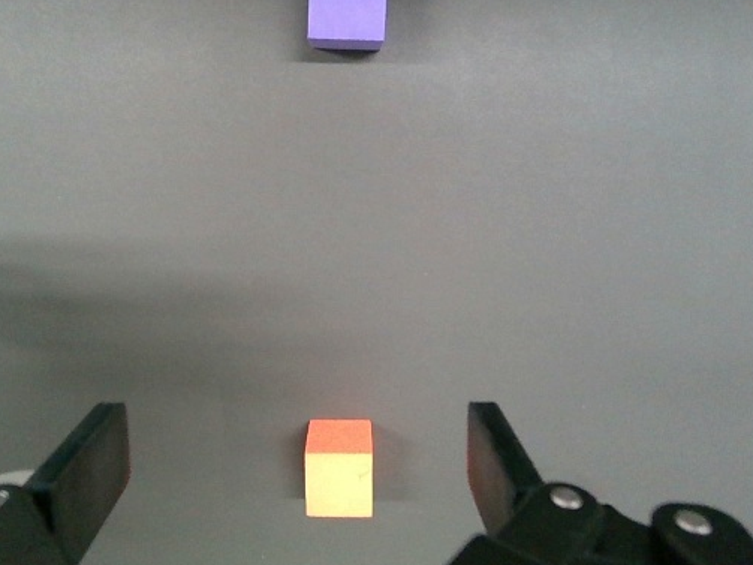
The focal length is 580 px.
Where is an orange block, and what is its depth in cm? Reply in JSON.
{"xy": [339, 454], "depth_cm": 50.9}
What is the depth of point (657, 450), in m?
0.557
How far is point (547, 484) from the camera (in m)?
0.113
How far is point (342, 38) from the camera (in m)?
0.459
